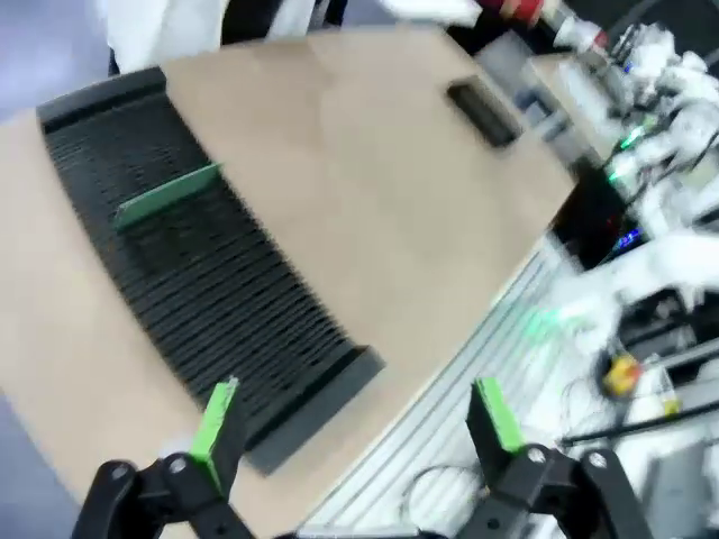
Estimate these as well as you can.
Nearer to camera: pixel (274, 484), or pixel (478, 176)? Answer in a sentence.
Of pixel (274, 484) and pixel (478, 176), nearest the camera position is pixel (274, 484).

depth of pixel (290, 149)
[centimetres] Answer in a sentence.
From the viewpoint of this photo, pixel (290, 149) is 55.0 cm away.

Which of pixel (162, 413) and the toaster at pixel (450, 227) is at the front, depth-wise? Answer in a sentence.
No toaster in view, so I can't say.

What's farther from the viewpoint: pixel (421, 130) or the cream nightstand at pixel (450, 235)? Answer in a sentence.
This image doesn't seem to have a cream nightstand in it.

